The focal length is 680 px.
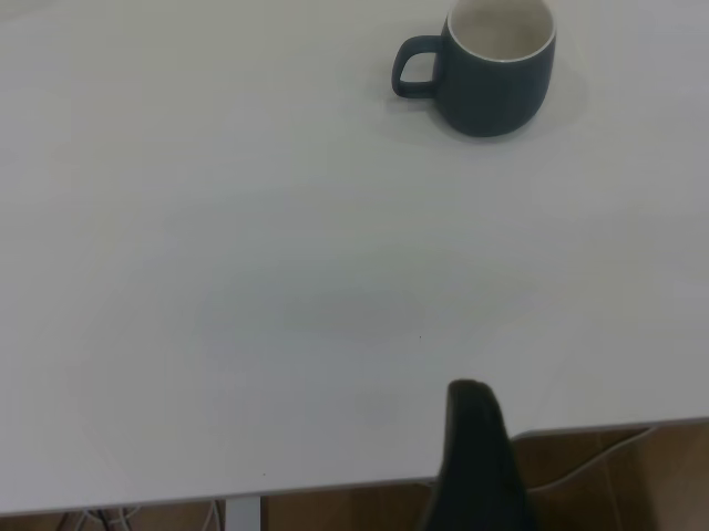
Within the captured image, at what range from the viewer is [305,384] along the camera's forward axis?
1.551 feet

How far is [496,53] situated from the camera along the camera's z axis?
557 mm

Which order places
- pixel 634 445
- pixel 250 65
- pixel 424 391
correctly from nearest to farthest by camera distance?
pixel 424 391
pixel 250 65
pixel 634 445

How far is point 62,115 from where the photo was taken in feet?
1.90

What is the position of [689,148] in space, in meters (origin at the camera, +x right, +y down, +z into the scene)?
(0.264, -0.101, 0.553)

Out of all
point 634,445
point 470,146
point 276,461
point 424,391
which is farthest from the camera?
point 634,445

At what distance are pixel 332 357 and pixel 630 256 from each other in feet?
0.77

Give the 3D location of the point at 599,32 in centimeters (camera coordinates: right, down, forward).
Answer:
(21.1, -21.5, 60.8)

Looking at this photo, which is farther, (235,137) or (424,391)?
(235,137)

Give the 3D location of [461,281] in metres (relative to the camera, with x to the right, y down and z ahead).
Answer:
(0.074, 0.006, 0.505)

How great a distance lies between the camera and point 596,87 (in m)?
0.58

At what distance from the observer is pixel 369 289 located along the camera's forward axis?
0.50 m

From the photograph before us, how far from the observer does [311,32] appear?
24.20 inches

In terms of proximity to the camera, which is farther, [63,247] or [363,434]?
[63,247]

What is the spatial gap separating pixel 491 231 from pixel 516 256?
27 mm

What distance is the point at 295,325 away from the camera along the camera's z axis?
49.2cm

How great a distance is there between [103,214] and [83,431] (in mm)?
172

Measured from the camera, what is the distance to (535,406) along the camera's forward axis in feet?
1.52

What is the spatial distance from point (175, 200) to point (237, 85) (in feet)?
0.40

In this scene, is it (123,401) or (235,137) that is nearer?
(123,401)

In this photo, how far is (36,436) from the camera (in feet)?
1.51

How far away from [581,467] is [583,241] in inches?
37.83

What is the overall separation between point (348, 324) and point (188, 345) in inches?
4.53
